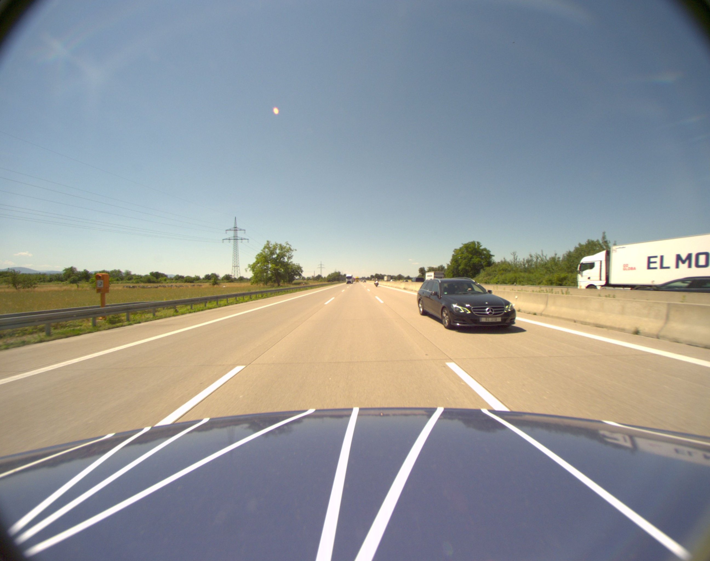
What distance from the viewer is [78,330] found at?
943 cm

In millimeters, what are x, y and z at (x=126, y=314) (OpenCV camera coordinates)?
(-9516, 1283, 10334)

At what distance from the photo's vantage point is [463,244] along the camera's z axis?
247 ft

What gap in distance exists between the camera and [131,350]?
21.3ft

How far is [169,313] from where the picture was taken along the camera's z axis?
46.2 feet

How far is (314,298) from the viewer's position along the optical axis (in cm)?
2201

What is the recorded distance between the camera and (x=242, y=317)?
475 inches

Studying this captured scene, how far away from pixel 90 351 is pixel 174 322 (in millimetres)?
4714

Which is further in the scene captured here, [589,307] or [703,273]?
[703,273]

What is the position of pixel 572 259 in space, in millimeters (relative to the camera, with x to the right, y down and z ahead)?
(36148, -3978, 41637)

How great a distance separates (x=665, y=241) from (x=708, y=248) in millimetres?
2036

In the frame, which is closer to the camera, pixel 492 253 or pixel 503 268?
pixel 503 268

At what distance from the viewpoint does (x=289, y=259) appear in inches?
2596

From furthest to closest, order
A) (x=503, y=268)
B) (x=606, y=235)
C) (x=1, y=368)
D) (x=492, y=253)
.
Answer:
(x=492, y=253), (x=503, y=268), (x=606, y=235), (x=1, y=368)

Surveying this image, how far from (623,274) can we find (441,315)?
57.6 feet

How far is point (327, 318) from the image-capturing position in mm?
10877

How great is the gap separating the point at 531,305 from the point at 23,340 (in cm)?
1813

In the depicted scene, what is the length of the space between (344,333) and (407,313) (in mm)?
4779

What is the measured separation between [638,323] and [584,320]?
54.5 inches

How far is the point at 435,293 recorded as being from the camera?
10.8 m

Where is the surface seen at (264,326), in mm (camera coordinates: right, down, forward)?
(-3467, 1643, 9409)

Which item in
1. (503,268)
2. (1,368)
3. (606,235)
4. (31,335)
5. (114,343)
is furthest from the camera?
(503,268)

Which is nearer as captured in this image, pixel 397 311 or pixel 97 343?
pixel 97 343
